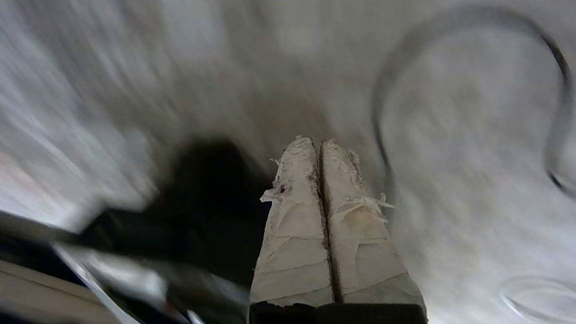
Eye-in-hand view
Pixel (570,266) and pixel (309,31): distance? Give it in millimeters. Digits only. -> 539
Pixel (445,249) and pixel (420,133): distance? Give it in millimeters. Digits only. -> 255
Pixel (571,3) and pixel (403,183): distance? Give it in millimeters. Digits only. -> 275
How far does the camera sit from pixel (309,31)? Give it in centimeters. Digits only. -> 37.8
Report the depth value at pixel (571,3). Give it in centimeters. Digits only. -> 28.8
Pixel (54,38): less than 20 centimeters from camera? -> No
